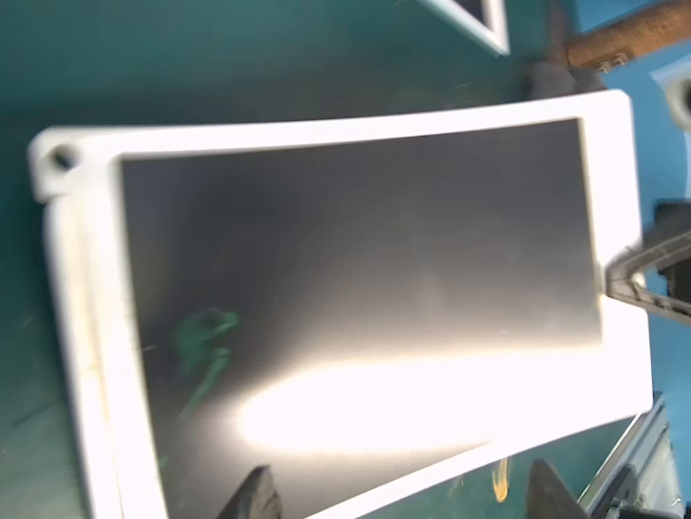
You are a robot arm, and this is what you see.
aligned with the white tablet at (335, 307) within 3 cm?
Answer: No
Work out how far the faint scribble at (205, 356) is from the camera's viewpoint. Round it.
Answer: The camera is 18 cm from the faint scribble at (205, 356).
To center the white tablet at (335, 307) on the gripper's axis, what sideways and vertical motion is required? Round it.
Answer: The sideways and vertical offset from the gripper's axis to the white tablet at (335, 307) is 3 cm to the left and 4 cm down.
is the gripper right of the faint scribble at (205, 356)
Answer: Yes
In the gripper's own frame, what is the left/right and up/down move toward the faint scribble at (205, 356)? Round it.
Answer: The alignment correction needed for the faint scribble at (205, 356) in the tool frame is 8 cm to the left and 4 cm down.
